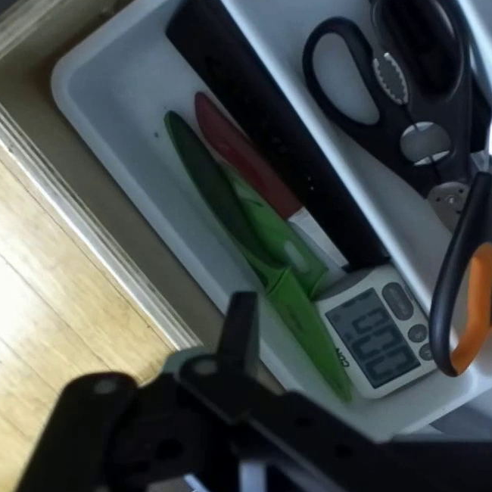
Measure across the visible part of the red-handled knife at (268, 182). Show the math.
Actual size ~ 12.8 cm
Edges: (194, 106), (346, 263)
Size in pixels = sqrt((346 - 194)**2 + (263 - 106)**2) = 219 px
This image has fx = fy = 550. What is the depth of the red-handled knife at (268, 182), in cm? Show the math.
Depth = focal length * actual size / size in pixels = 550 * 12.8 / 219 = 32.1 cm
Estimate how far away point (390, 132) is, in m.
0.31
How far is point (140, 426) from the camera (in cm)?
10.8
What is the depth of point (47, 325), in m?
1.18
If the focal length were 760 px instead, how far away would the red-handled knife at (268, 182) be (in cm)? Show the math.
Depth = focal length * actual size / size in pixels = 760 * 12.8 / 219 = 44.4 cm
